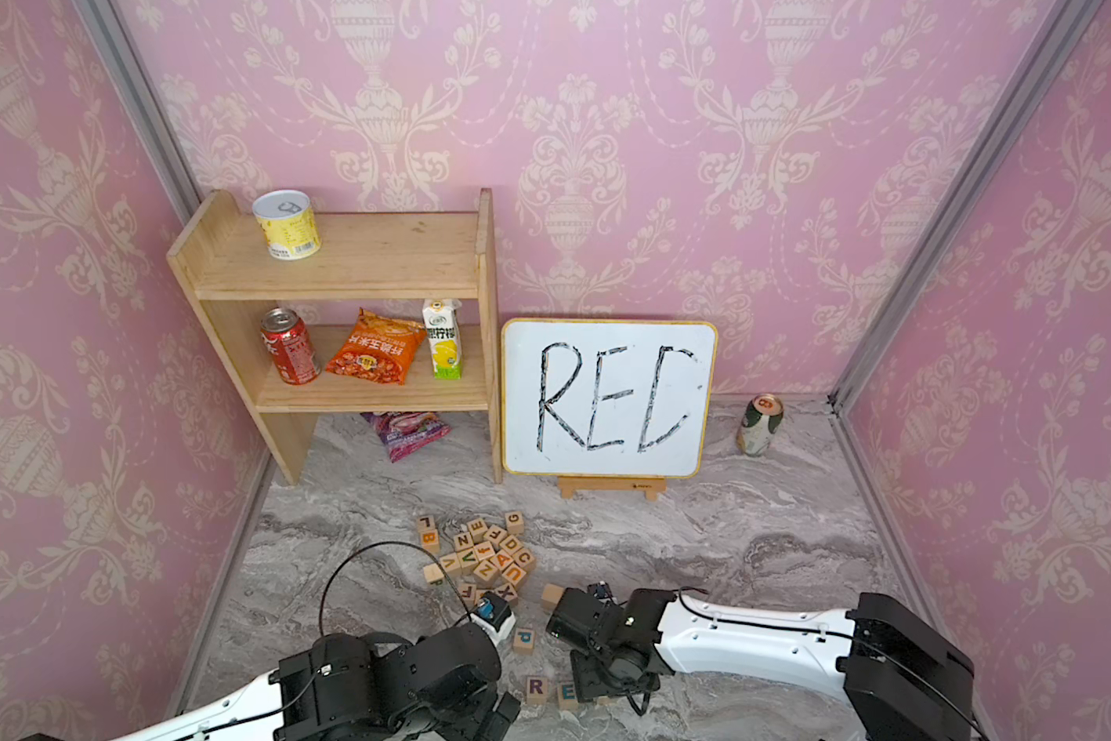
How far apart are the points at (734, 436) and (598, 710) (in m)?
0.598
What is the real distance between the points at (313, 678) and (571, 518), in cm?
64.0
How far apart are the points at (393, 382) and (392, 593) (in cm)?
34.6
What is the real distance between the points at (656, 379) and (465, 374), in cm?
31.9
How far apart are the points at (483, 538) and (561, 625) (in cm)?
33.5
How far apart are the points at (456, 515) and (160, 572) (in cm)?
46.1
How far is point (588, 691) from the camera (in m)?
0.742
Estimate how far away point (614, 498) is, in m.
1.073
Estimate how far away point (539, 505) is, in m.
1.065
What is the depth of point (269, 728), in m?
0.436
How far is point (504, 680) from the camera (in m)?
0.870
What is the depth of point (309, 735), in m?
0.432
